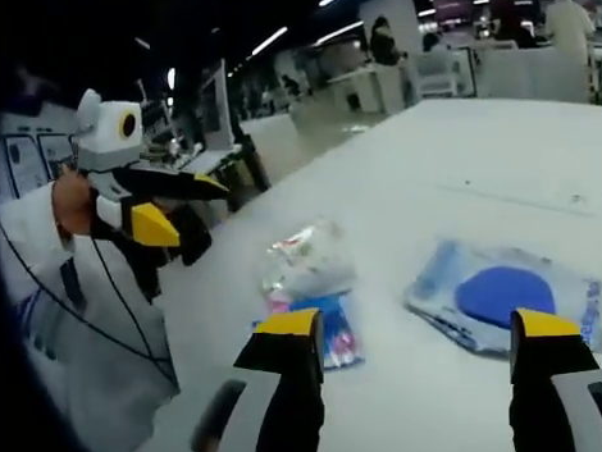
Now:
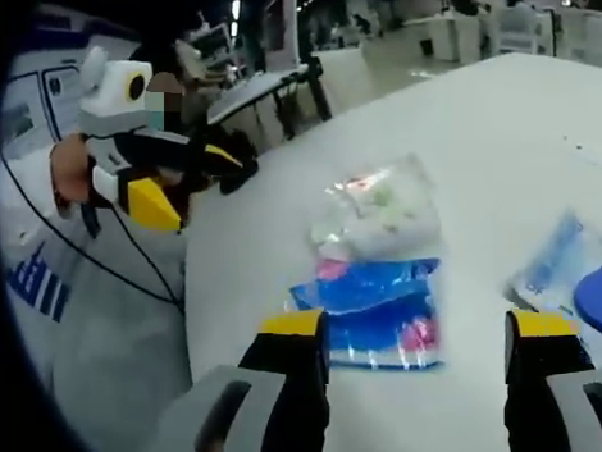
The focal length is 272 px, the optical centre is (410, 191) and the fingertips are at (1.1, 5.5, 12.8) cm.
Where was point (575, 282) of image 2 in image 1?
[455, 288]
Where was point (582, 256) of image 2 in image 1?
[459, 268]
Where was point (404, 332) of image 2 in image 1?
[333, 342]
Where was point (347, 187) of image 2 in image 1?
[281, 246]
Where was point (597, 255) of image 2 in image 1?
[472, 265]
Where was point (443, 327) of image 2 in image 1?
[361, 335]
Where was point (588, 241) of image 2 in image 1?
[463, 255]
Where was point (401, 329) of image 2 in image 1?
[331, 340]
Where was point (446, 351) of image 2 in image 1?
[365, 351]
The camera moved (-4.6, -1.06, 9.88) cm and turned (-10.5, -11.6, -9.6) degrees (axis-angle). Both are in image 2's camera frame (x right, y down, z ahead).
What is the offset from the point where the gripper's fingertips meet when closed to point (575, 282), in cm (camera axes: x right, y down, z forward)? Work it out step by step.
In image 1: (455, 288)
Lens distortion: too large to triangulate
Depth ~ 19.4 cm
Right of the camera ~ 14.4 cm
Down from the camera ~ 7.9 cm
From the fingertips = (right, down, depth) - fingertips = (14.4, 7.9, 19.4) - (1.1, 5.5, 12.8) = (13.3, 2.4, 6.6) cm
If I closed now, would that point be between the fingertips? no
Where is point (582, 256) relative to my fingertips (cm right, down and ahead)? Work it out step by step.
In image 1: (459, 268)
Lens distortion: too large to triangulate
Depth ~ 20.7 cm
Right of the camera ~ 15.7 cm
Down from the camera ~ 6.0 cm
From the fingertips = (right, down, depth) - fingertips = (15.7, 6.0, 20.7) - (1.1, 5.5, 12.8) = (14.6, 0.5, 7.9) cm
If I closed now, would that point be between the fingertips? no
